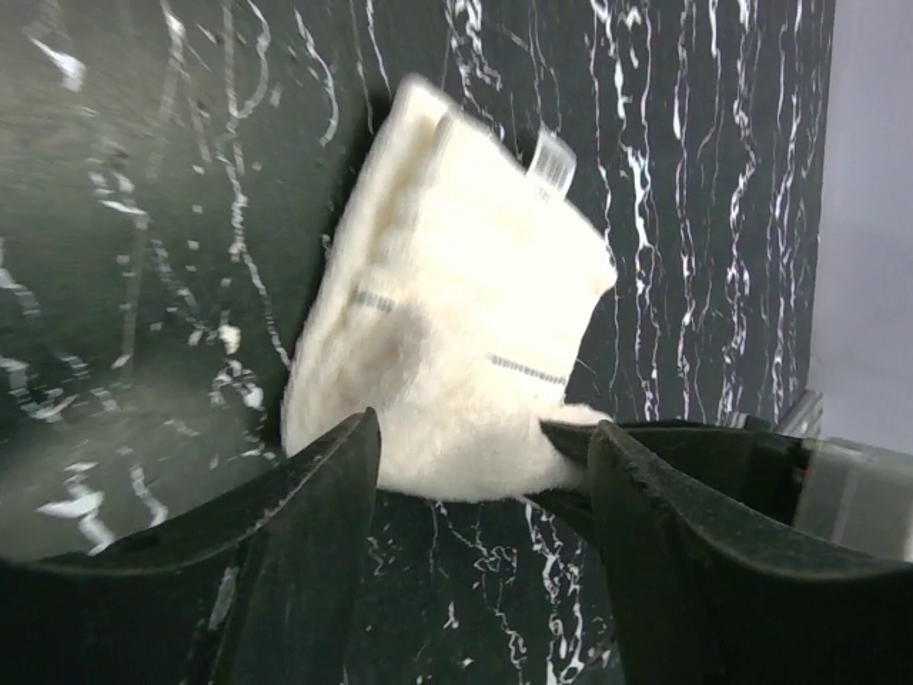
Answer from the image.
Question: Do you need to move left to be aligned with the white label? (Y/N)
Answer: N

Question: fingertips—the towel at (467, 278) distance?
Answer: 10.4 cm

Question: how far is the white label in front of gripper along the direction its pointing
Answer: 17.5 cm

